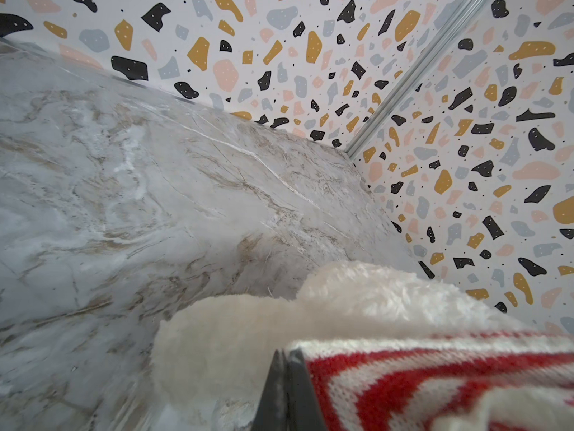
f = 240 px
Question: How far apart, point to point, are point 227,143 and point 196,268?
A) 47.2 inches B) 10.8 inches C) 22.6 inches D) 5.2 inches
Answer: B

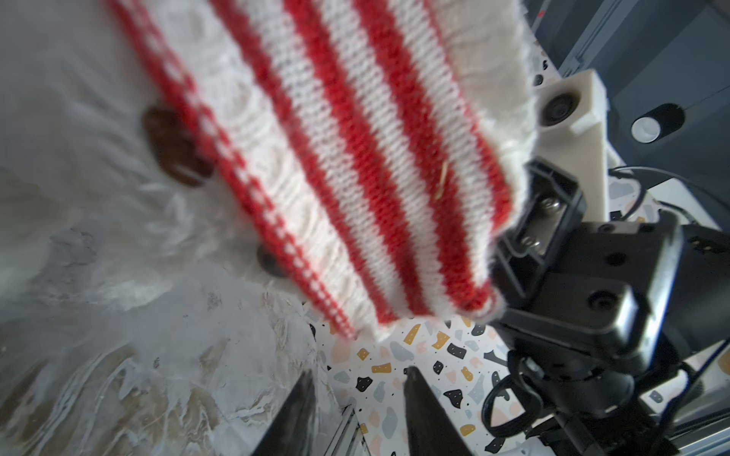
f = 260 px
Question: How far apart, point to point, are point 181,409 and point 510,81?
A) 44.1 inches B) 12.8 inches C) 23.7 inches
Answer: B

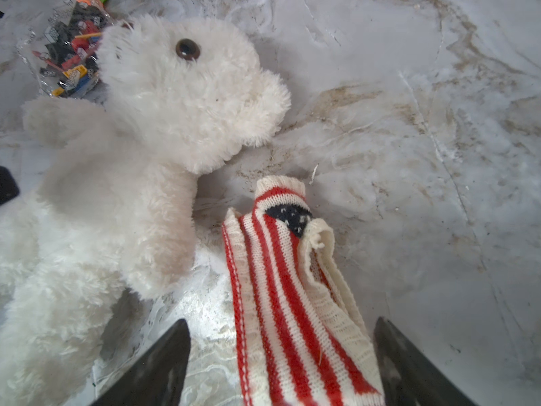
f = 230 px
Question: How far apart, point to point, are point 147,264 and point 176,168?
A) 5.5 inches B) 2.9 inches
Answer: B

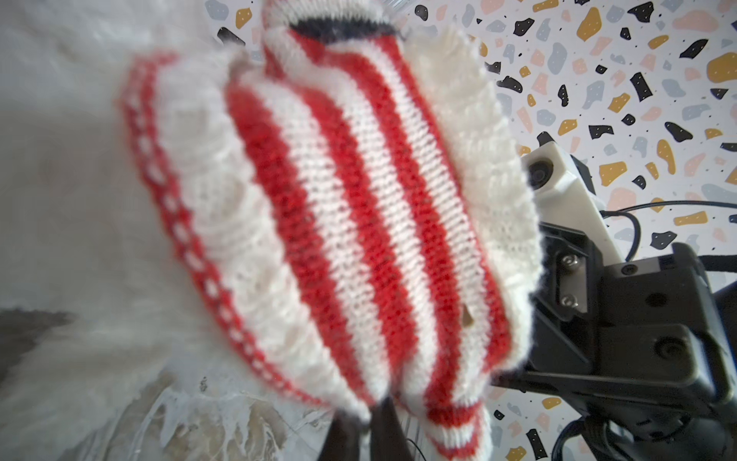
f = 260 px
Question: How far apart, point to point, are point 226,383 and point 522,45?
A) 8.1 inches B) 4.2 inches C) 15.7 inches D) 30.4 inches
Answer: D

